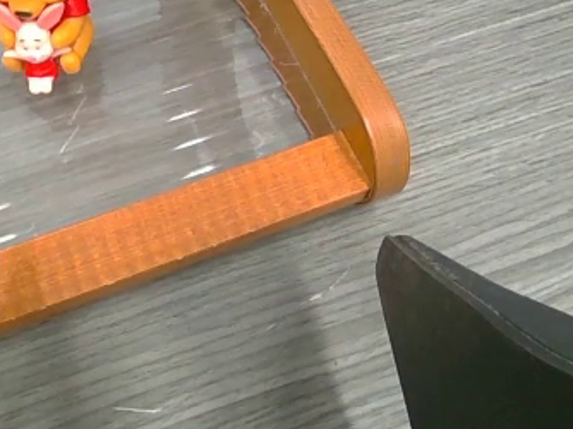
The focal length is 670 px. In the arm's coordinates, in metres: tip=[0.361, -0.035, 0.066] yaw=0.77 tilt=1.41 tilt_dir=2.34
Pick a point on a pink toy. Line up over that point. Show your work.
Pink toy: at (36, 52)
Going straight down, the gripper lands at: (188, 326)
Gap right in the picture ≈ -0.044 m
Gap up in the picture ≈ 0.070 m
Picture right, in the arm's axes = (cos(yaw), sin(yaw)) = (cos(0.77), sin(0.77)) = (0.718, 0.696)
Picture up, in the arm's axes = (-sin(yaw), cos(yaw)) = (-0.696, 0.718)
Move = gap right × picture right + gap up × picture up = -0.044 × (0.718, 0.696) + 0.070 × (-0.696, 0.718) = (-0.080, 0.020) m
Goal = tip + move = (0.361, -0.035) + (-0.080, 0.020) = (0.281, -0.015) m
Length of the move = √((-0.080)² + 0.020²) = 0.082 m
Lined up already (within 0.02 m)? 0.082 ≥ 0.02, so no
